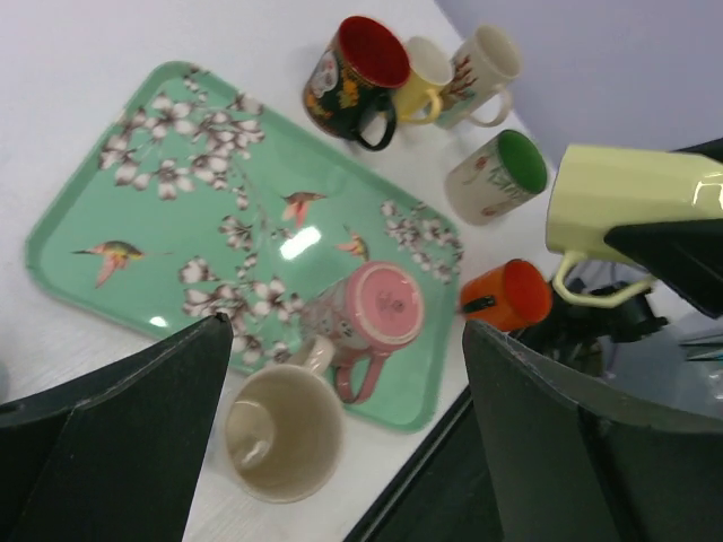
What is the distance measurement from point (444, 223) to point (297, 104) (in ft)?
0.850

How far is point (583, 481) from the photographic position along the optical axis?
6.8 centimetres

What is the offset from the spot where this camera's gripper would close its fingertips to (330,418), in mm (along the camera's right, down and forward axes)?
(-17, 92, 192)

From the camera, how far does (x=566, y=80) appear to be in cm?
79.4

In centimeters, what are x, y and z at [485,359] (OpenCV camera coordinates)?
(3.5, 2.3, 12.3)

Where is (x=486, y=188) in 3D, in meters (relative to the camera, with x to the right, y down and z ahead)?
(0.176, -0.122, 0.615)

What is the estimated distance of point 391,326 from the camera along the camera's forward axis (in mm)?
407

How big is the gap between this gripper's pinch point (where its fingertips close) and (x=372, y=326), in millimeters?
246

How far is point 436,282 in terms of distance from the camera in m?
0.604

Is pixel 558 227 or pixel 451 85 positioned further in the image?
pixel 451 85

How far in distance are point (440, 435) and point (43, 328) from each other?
0.427 m

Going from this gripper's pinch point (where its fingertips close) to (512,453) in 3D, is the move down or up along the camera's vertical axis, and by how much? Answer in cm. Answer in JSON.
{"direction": "down", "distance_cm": 2.4}

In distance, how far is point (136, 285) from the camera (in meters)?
0.418

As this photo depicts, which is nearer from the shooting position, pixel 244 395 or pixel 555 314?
pixel 244 395

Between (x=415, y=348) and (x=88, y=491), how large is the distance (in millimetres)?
495

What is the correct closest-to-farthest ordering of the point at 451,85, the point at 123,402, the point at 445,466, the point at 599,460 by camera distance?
1. the point at 599,460
2. the point at 123,402
3. the point at 445,466
4. the point at 451,85

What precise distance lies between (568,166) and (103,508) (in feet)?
1.028

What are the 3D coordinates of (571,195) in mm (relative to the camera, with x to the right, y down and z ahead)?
(142, -54, 297)

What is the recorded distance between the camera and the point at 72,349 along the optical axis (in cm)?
37.9

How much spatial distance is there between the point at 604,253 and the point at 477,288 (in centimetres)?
28.7

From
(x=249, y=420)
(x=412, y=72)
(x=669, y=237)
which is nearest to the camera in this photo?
(x=669, y=237)

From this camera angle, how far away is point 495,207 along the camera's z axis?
2.078 feet

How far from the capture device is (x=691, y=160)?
27.2 centimetres

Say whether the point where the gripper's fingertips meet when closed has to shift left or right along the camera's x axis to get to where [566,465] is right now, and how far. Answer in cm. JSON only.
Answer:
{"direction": "right", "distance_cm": 4.0}

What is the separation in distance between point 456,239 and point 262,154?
11.48 inches

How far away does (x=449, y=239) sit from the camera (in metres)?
0.639

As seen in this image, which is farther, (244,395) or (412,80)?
(412,80)
